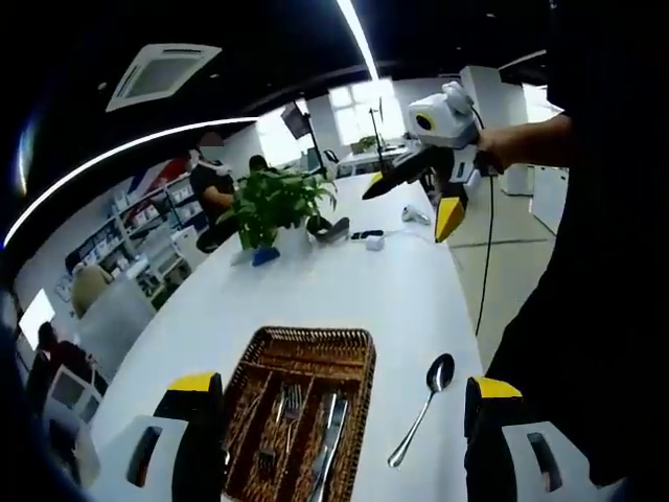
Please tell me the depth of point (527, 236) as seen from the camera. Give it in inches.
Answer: ~64.6 in
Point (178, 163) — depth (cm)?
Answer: ~375.1 cm
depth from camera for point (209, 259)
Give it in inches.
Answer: ~41.0 in
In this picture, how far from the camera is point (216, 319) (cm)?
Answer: ~58.6 cm
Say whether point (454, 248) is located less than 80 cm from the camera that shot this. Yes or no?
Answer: No
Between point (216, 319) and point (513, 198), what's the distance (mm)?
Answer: ~3519 mm
